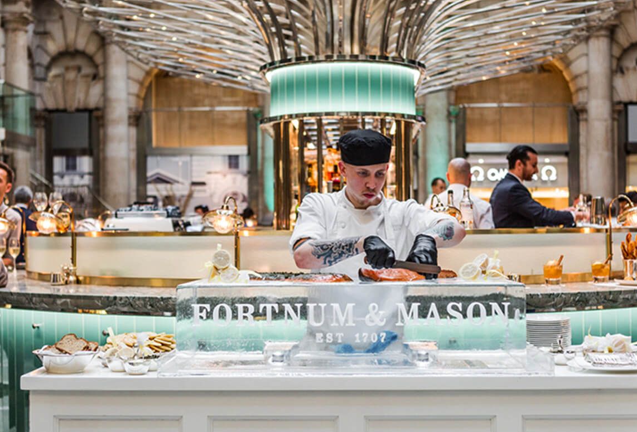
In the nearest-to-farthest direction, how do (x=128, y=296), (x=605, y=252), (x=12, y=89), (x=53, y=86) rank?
(x=128, y=296)
(x=605, y=252)
(x=12, y=89)
(x=53, y=86)

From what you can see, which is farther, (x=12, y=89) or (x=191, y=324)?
(x=12, y=89)

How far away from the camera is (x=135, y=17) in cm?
1041

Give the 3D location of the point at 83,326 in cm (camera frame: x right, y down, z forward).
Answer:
(-143, 67, 541)

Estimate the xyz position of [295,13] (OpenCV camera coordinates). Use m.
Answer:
(-0.22, -1.95, 8.49)

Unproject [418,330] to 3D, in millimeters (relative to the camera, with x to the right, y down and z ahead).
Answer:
(316, 361, 2802)

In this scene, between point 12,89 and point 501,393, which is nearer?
point 501,393

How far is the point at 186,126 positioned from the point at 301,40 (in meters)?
10.6

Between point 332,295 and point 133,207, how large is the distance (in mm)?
7898

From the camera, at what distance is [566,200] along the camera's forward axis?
19786 millimetres

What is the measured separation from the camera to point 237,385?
110 inches

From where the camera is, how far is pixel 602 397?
2837 mm

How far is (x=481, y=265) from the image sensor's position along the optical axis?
3.02m

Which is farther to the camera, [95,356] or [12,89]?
[12,89]

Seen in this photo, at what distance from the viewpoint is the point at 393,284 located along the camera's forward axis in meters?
2.77

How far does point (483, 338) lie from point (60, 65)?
18542mm

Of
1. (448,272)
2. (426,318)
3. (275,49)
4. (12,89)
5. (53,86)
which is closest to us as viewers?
(426,318)

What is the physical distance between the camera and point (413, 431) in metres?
2.84

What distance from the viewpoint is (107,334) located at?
524 centimetres

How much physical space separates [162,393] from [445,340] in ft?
3.05

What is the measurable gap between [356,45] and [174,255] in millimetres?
2475

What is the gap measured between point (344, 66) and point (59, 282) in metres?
2.68

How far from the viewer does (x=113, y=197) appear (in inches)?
758
